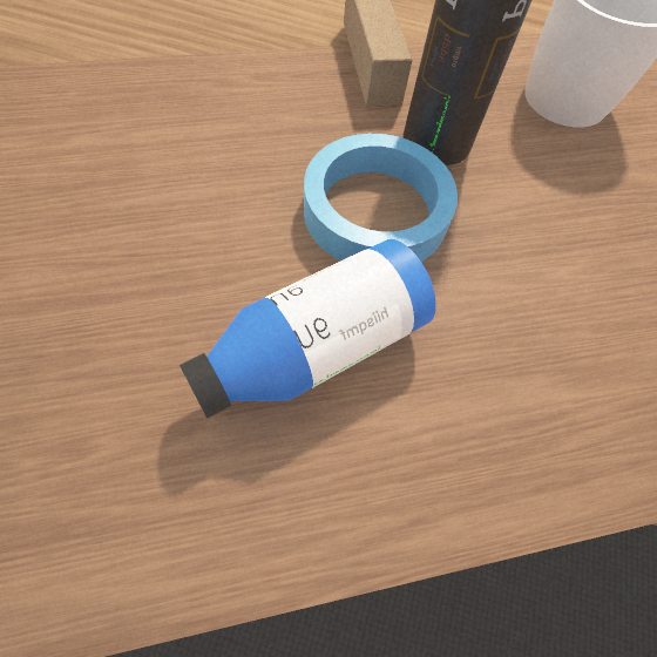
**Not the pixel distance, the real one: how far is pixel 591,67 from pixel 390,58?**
Around 6 inches.

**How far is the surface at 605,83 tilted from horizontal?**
Around 85°.

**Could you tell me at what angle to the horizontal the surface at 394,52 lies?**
Around 0°.

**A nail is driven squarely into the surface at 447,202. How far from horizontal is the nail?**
Around 90°.

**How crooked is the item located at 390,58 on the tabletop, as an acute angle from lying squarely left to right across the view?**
Around 82°.

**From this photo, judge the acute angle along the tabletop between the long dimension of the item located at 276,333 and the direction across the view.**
Around 32°.

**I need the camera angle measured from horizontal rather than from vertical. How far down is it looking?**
Around 62°.

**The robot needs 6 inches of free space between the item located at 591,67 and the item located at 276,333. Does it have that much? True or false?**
True.

